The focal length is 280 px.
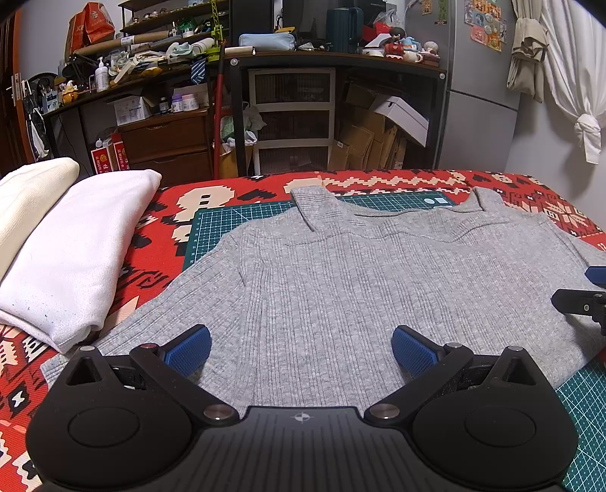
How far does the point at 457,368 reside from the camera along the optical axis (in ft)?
0.259

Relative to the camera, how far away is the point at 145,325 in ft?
0.497

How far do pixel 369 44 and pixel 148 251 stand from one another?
1319mm

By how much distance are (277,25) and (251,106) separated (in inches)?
17.88

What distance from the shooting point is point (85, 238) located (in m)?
0.175

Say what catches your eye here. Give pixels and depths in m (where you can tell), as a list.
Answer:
- grey ribbed sweater (360, 288): 0.181 m
- table stand cluttered shelves (159, 68): 0.941 m
- fridge (481, 83): 0.904 m
- white curtain (576, 95)
- green cutting mat (212, 231): 0.239 m

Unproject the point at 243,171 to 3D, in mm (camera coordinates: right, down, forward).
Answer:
(-269, -420, 1199)

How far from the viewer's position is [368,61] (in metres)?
0.935

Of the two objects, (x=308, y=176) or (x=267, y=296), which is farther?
(x=308, y=176)

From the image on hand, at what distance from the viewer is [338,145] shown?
1430 mm

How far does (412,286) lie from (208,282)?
0.137 metres

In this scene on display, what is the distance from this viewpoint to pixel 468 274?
184 millimetres

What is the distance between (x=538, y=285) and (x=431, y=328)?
119 millimetres

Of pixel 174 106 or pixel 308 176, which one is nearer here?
pixel 308 176

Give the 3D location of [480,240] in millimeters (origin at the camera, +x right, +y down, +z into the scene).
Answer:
(161, -22, 219)

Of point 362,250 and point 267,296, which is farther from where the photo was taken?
point 362,250

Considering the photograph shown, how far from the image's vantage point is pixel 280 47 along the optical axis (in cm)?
87.7

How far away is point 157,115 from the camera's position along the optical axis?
45.05 inches
